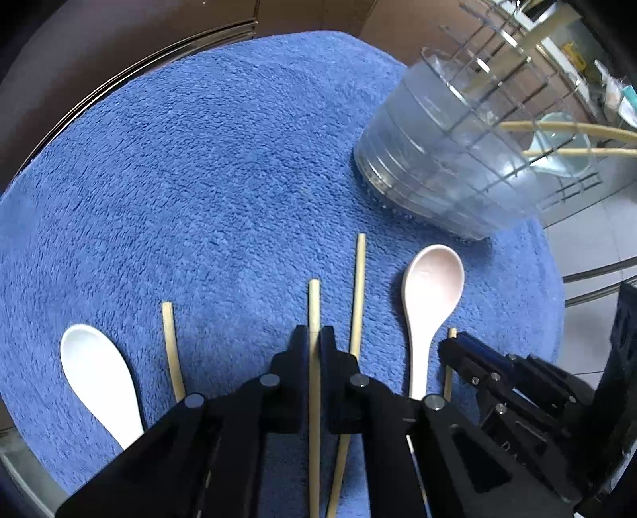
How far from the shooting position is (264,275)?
12.2cm

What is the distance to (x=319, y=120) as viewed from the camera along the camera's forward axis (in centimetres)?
16.2

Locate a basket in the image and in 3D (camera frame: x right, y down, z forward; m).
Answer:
(446,159), at (0.067, -0.055, 0.102)

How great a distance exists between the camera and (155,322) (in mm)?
100

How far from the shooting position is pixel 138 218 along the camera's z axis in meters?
0.109

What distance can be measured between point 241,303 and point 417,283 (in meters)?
0.092

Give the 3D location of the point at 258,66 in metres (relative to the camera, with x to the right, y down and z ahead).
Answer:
(-0.054, -0.189, 0.165)

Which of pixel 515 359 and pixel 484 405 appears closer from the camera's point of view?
pixel 484 405

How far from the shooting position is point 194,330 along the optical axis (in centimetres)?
10.5

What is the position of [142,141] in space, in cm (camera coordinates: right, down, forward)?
(-11.8, -8.6, 11.9)

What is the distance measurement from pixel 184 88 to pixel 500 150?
0.735 feet

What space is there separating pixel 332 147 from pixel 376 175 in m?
0.042

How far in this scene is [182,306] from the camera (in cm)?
10.6

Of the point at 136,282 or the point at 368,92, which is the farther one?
the point at 368,92

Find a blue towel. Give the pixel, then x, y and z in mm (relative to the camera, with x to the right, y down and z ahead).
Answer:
(199, 159), at (-71, -67, 128)

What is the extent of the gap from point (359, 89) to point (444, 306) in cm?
21.1

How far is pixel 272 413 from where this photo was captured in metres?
0.064

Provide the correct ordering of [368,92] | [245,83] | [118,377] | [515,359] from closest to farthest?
[118,377] → [515,359] → [245,83] → [368,92]

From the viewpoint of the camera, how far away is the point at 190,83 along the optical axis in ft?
0.464
